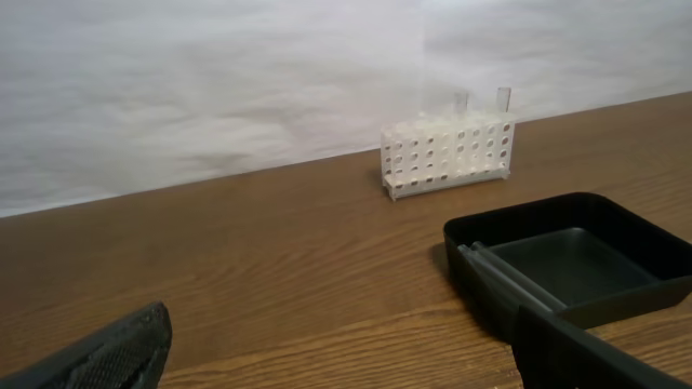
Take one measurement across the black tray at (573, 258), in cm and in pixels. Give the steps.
Physical size ≈ 18.9 cm
Edge pixels: (463, 286), (679, 238)
Size in the image = sqrt((679 - 463)^2 + (286 - 238)^2) = 221 px
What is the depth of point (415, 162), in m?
0.47
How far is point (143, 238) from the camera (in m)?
0.48
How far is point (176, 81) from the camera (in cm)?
53.8
